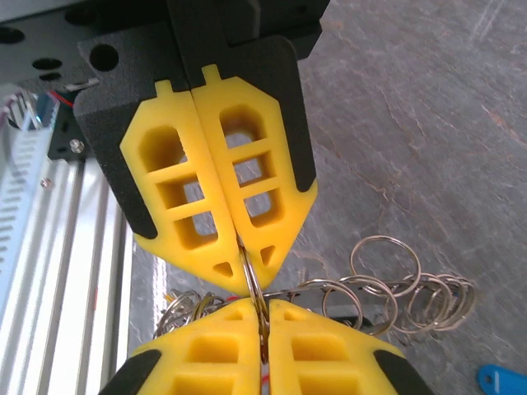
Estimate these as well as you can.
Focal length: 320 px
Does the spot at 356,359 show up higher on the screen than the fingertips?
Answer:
No.
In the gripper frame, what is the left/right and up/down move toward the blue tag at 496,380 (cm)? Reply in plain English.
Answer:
You'd move 15.9 cm right and 14.1 cm down.
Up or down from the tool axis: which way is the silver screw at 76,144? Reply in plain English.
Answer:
Move down.
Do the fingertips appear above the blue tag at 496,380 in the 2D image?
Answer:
Yes.
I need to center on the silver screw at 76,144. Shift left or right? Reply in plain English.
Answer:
I'm going with left.
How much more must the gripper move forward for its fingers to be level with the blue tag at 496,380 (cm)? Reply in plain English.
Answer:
Still 7.5 cm.
